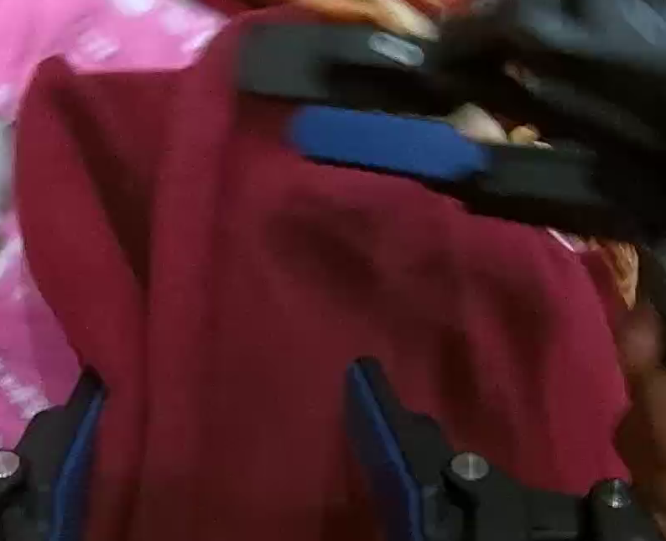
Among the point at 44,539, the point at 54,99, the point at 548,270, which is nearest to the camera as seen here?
the point at 44,539

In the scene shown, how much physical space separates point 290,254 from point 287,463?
0.221 ft

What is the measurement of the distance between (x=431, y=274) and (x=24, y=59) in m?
0.179

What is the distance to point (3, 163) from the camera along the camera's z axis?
5.18 inches

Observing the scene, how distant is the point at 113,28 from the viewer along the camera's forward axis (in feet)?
0.581

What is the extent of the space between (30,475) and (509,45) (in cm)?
11.4

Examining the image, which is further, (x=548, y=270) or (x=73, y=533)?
(x=548, y=270)

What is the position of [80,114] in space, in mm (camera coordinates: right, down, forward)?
(-74, -46, 134)

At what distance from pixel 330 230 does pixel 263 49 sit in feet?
0.262

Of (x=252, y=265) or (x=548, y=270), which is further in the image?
(x=548, y=270)

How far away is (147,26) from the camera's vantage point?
0.192m

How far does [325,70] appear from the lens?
0.112m

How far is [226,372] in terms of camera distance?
0.454 ft

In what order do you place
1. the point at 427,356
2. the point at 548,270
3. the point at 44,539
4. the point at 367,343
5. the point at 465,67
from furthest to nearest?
the point at 548,270
the point at 427,356
the point at 367,343
the point at 465,67
the point at 44,539

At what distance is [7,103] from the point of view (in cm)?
13.3

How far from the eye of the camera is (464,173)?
4.81 inches

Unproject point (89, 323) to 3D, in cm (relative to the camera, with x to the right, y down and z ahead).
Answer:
(-5.6, 1.3, 10.9)

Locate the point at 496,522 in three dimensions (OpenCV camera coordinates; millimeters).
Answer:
(27, 39, 71)

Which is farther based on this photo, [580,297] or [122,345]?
[580,297]

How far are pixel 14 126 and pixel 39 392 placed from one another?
3.25 inches

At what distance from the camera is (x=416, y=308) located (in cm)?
20.5

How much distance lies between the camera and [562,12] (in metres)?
0.064
